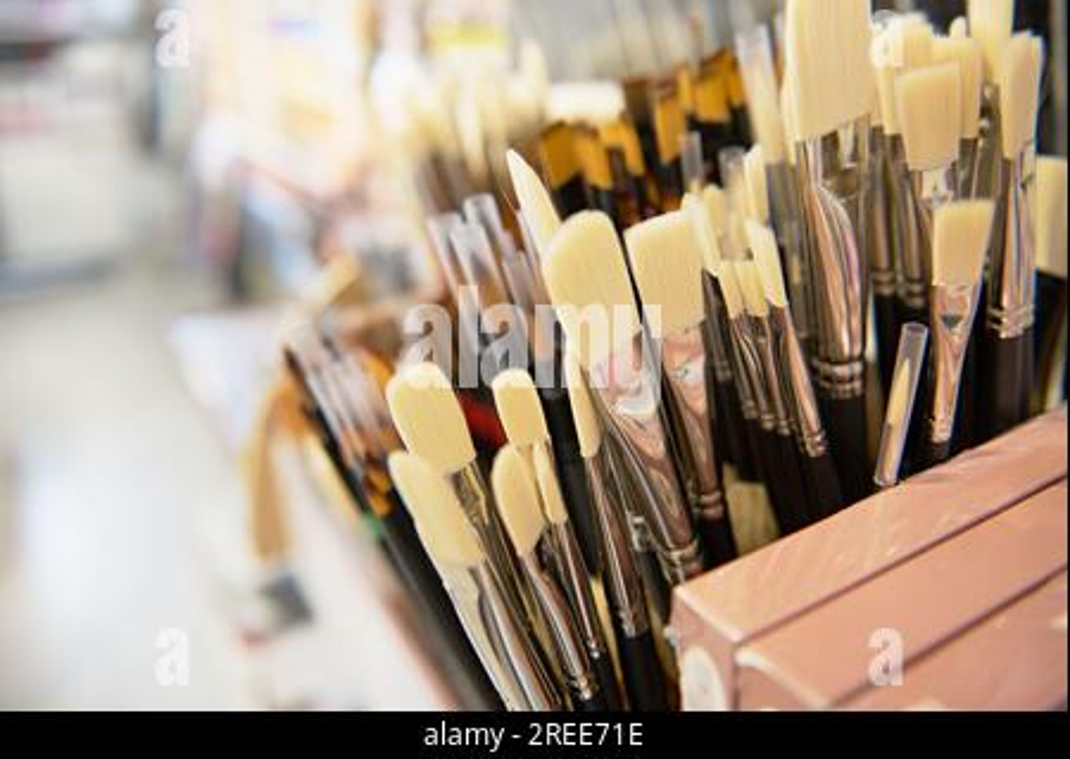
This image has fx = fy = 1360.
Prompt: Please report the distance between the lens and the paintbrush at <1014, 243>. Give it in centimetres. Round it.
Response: 38

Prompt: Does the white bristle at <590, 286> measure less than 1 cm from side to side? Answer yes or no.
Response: no

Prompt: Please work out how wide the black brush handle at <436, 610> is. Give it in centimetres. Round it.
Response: 1

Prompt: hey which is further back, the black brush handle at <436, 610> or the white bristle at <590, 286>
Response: black brush handle

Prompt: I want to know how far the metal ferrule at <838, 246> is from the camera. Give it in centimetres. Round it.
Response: 38

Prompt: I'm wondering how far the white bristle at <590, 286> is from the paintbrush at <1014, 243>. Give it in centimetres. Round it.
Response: 13

